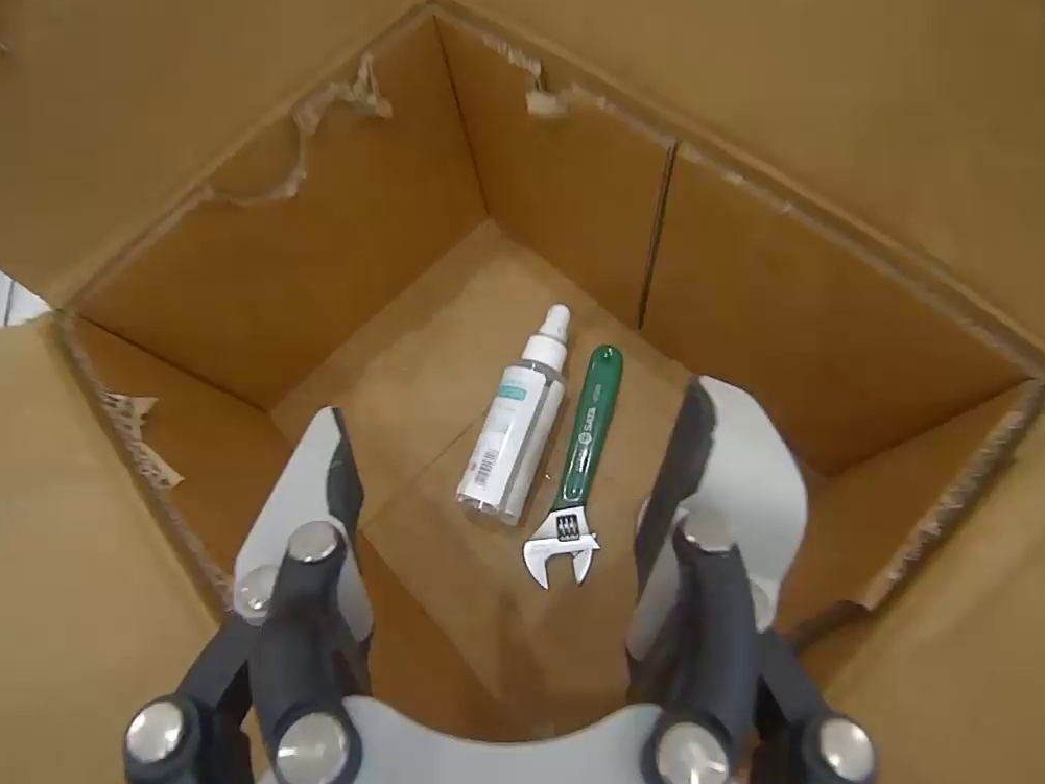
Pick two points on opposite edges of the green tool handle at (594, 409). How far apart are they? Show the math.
True span ≈ 10.6 cm
Opposite edges: (570, 507), (611, 345)
Apparent span = sqrt((611 - 570)^2 + (507 - 345)^2) = 167 px
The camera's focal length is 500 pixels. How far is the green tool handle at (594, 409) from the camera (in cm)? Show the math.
Depth = focal length * true span / apparent span = 500 * 10.6 / 167 = 31.7 cm
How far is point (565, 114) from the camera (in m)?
0.233
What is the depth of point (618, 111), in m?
0.209
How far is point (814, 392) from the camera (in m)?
0.236
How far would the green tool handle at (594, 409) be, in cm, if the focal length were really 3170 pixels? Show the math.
Depth = focal length * true span / apparent span = 3170 * 10.6 / 167 = 201.2 cm
